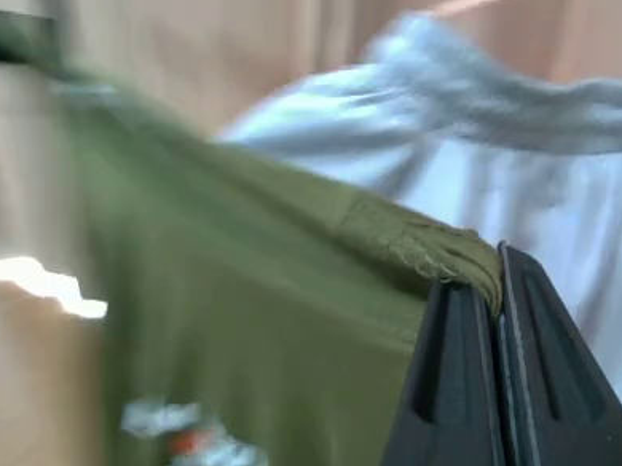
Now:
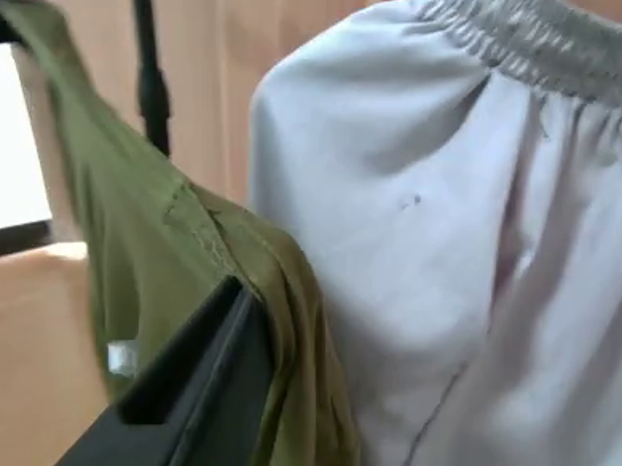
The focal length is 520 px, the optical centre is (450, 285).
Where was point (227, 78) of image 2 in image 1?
[157, 87]
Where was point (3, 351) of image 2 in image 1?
out of view
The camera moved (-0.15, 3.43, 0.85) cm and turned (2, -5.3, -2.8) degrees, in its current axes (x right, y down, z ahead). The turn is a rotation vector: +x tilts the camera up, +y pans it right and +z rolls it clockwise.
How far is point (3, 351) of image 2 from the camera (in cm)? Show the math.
Same point in image 1: out of view, so can't triangulate
Estimated depth ~ 119.6 cm
